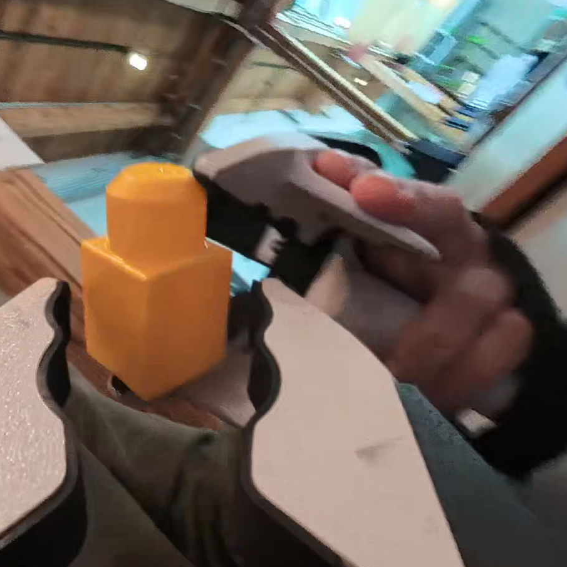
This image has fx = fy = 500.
Could you estimate how far point (196, 321) is from the camera?
Answer: 13.7 cm
Could you estimate how far point (391, 131) is from the camera?
Answer: 529.3 cm
Could you estimate how far point (529, 297) is from the camera?
Answer: 20.0 cm
Could you estimate how far point (187, 212) is from the camera?
Answer: 12.5 cm
